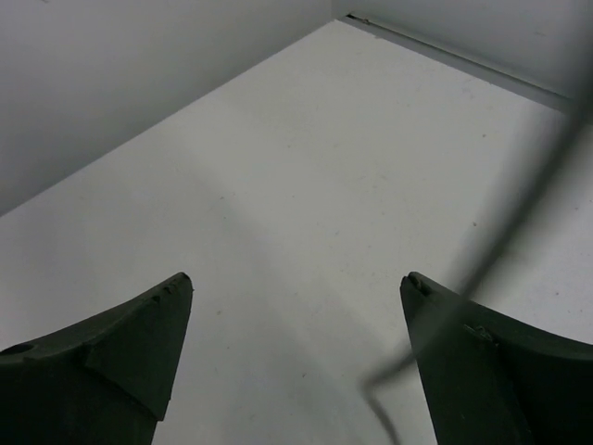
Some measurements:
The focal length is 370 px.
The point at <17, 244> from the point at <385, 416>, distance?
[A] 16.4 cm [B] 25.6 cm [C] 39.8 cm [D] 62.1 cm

C

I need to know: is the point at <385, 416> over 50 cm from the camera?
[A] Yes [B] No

B

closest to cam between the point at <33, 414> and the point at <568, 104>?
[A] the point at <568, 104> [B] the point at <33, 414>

B

